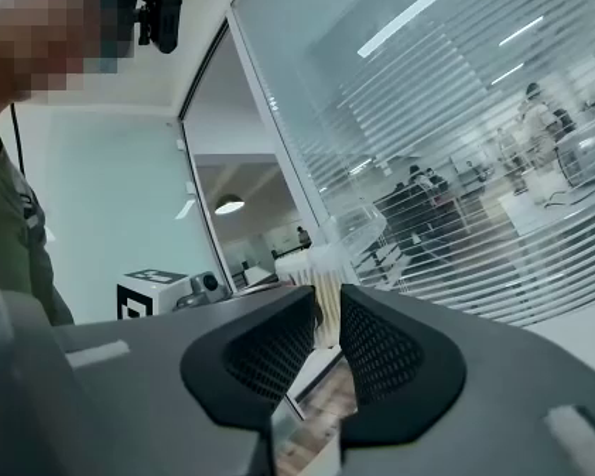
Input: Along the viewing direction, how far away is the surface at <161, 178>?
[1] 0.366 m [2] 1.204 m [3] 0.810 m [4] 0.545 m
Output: [2]
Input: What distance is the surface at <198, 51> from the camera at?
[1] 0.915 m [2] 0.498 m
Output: [1]
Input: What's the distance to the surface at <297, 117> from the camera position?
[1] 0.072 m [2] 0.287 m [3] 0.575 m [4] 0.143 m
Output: [3]
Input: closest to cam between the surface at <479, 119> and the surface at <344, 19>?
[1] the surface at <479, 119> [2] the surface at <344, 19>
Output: [1]
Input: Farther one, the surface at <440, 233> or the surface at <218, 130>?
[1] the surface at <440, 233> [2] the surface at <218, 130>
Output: [2]
